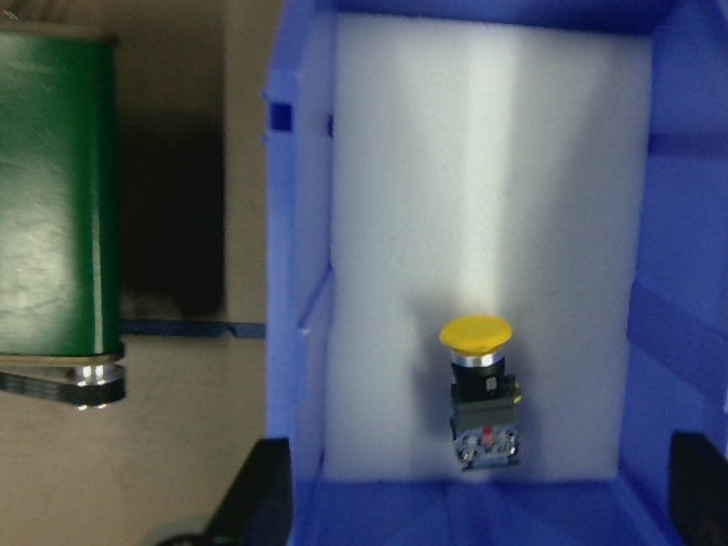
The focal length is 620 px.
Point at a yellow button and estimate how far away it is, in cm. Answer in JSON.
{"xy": [471, 335], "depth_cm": 33.8}
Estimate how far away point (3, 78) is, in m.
0.284
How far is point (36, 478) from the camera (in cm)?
38.5
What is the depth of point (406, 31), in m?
0.332
